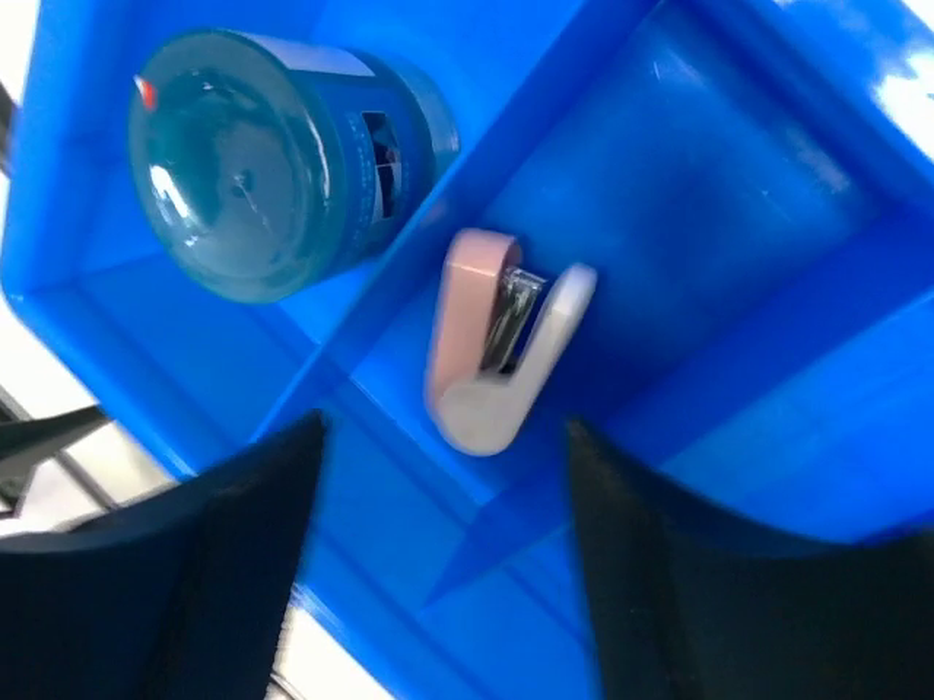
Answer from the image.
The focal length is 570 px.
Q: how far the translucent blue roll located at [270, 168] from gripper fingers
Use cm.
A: 7.4 centimetres
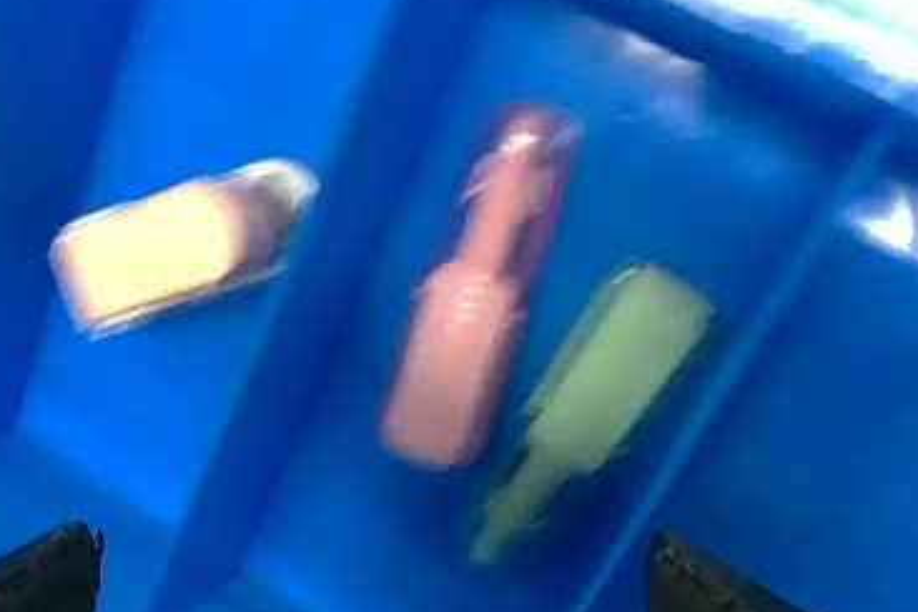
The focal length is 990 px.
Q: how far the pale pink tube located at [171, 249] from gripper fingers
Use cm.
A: 10.1 centimetres
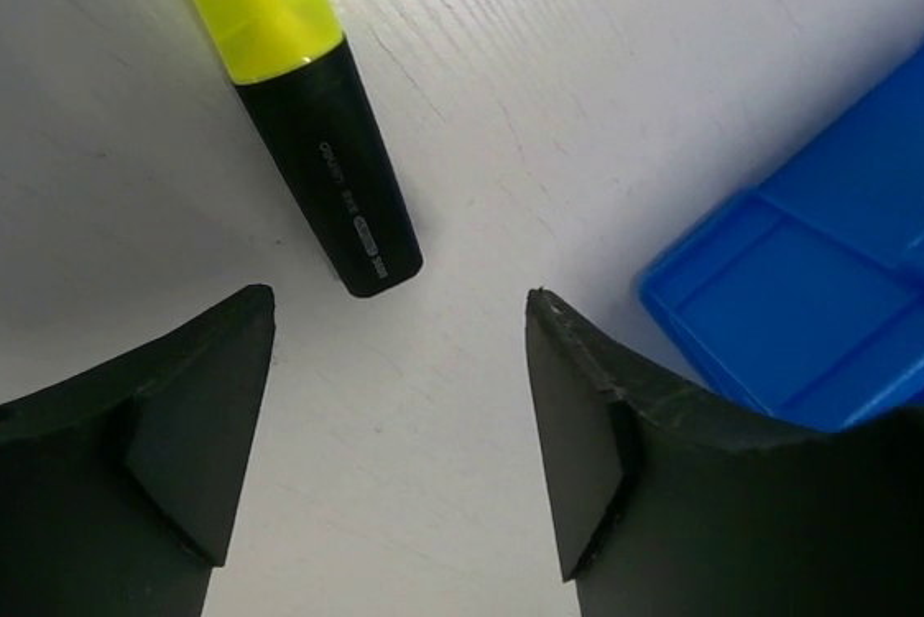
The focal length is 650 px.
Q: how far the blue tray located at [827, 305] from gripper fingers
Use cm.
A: 13.2 centimetres
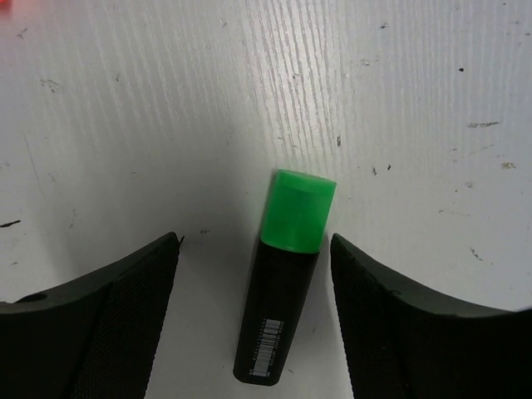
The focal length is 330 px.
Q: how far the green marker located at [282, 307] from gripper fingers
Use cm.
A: 3.3 centimetres
